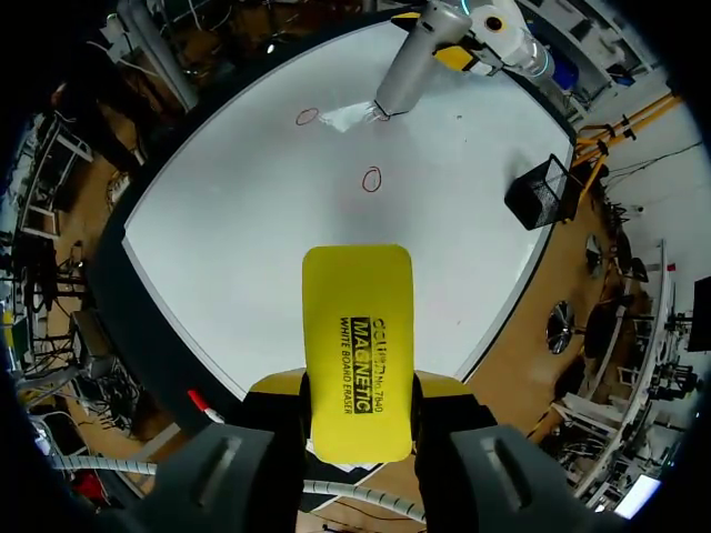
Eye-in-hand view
Measured in 3D, the distance from the spot at x=264, y=365 to the eraser at x=358, y=334 is 238mm.
The real-world distance between the spot at x=289, y=222 and the spot at x=209, y=126 is approximately 255mm.
The distance between the lens and the spot at x=457, y=197 is 306mm.
The distance between the lens and the eraser at x=358, y=334 is 89mm.
The segment joining the spot at x=457, y=197 and the spot at x=464, y=235 has a length of 58mm.
The spot at x=396, y=193 sits 298mm from the camera.
